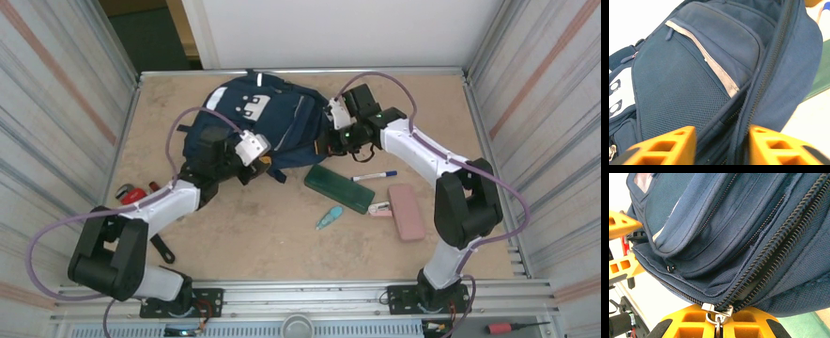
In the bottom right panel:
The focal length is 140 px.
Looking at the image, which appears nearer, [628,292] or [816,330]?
[816,330]

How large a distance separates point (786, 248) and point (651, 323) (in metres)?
0.449

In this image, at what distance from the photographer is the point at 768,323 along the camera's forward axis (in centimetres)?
6.0

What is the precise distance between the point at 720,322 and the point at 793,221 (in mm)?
66

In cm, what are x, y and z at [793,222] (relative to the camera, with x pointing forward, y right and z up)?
(7.6, 4.2, 1.8)

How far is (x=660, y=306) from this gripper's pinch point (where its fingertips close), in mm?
336

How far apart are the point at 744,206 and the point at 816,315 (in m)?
0.156

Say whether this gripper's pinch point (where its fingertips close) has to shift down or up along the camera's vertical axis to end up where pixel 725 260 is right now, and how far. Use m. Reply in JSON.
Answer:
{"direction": "up", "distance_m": 0.029}

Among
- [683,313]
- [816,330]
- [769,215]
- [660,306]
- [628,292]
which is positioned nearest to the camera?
[683,313]

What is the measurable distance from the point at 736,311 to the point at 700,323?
0.78 inches

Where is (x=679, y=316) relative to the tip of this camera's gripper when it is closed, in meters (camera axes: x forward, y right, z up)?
(-0.028, -0.020, 0.004)

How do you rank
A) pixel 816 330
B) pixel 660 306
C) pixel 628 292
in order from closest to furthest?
pixel 816 330, pixel 660 306, pixel 628 292

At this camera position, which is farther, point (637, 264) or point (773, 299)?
point (637, 264)

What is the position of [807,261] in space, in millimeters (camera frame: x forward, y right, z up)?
(86, 56, -4)

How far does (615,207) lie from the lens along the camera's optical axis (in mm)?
542

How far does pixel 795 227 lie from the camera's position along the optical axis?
7.6cm

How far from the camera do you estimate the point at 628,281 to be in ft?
1.498

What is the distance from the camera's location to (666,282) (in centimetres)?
10.4

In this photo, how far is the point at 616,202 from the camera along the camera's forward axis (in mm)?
539

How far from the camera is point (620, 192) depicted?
535mm

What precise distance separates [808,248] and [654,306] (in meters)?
0.413

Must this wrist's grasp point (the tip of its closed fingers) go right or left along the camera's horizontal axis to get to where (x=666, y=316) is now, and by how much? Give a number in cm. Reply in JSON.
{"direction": "left", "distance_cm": 2.6}

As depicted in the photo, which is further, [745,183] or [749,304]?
[745,183]

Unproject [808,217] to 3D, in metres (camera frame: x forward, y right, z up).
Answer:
(0.074, 0.050, 0.021)

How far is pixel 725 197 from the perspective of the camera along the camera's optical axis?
11.7 cm

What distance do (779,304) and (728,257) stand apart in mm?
53

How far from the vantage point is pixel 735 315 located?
7.3 centimetres
